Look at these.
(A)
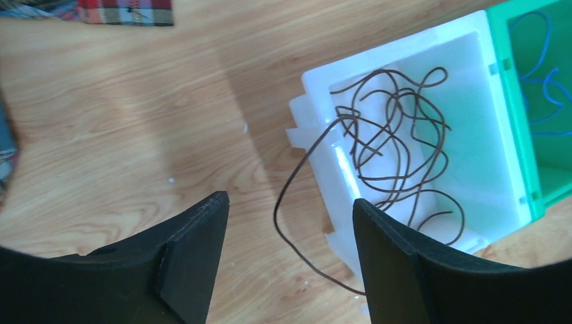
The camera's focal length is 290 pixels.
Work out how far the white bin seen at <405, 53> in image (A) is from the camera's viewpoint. 157 millimetres.
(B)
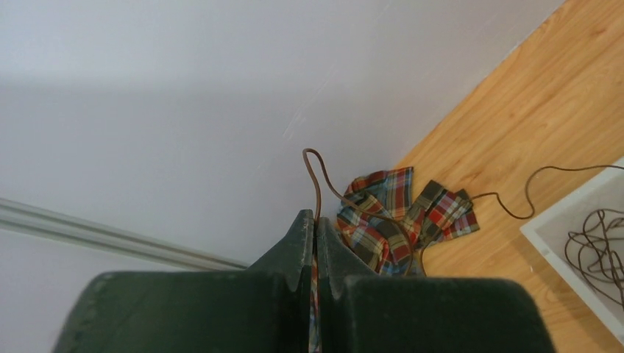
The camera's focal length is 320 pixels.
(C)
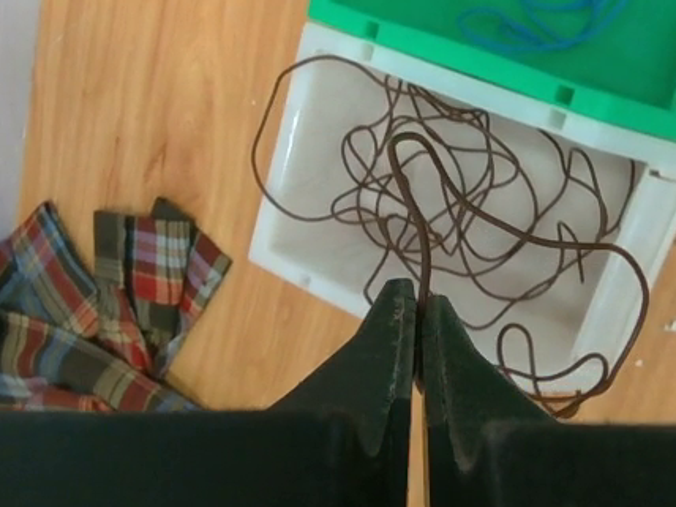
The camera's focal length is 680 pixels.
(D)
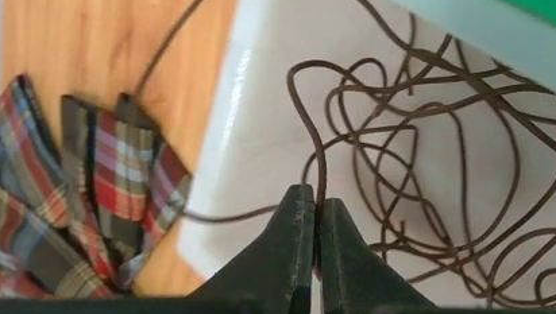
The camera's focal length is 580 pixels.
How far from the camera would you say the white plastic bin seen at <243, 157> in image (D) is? Close to 178 millimetres.
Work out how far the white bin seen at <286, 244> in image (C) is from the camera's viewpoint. 344 millimetres.
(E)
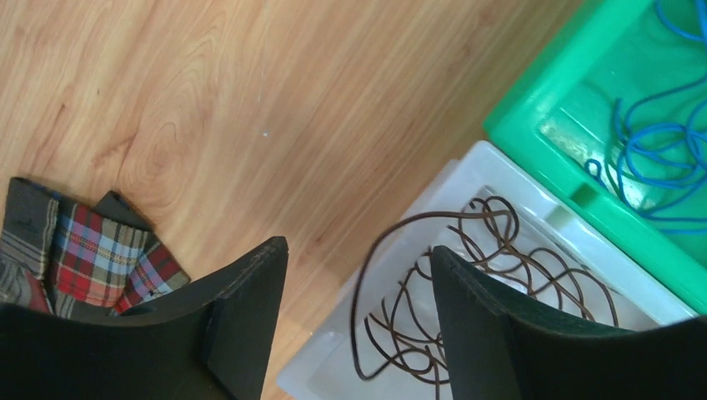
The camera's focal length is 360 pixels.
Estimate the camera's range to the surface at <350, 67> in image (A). I'd say 149 millimetres.
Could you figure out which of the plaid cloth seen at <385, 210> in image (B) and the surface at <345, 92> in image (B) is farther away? The plaid cloth seen at <385, 210> in image (B) is farther.
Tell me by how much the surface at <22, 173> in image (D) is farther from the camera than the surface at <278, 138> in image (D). The surface at <22, 173> in image (D) sits 236 millimetres further back.
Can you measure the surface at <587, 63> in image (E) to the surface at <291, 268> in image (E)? About 174 millimetres apart.
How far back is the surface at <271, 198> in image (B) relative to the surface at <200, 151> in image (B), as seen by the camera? Roughly 105 millimetres farther from the camera.
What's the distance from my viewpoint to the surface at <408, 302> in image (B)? It's roughly 33 millimetres from the lens.
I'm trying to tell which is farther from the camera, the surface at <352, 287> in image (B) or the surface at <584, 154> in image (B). My answer is the surface at <584, 154> in image (B).
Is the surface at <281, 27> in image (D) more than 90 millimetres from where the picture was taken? Yes
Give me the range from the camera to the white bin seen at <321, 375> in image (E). That's 144 millimetres.
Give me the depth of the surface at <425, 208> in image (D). It's 211 millimetres away.
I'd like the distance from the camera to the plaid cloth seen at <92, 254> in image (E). That's 211 millimetres.
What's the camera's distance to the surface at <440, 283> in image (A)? Depth: 62 millimetres.
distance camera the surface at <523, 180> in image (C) 341 millimetres or so.
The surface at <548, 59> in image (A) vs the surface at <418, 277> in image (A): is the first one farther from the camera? Yes
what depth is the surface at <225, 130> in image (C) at It's roughly 443 millimetres from the lens.
